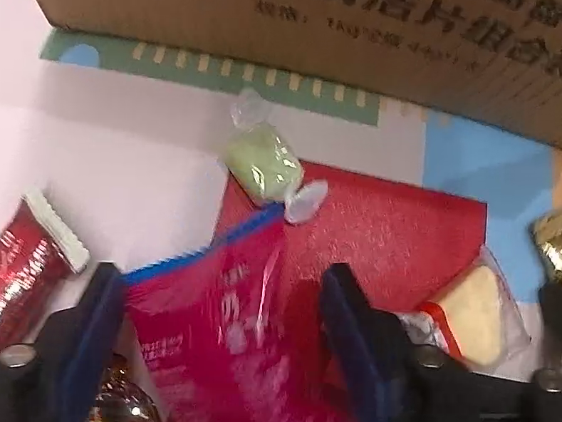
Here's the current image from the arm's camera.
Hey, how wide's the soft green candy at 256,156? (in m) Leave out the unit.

0.02

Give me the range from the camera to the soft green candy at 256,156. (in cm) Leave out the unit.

14

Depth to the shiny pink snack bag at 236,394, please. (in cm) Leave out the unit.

10

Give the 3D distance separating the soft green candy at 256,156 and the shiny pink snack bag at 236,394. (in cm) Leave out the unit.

7

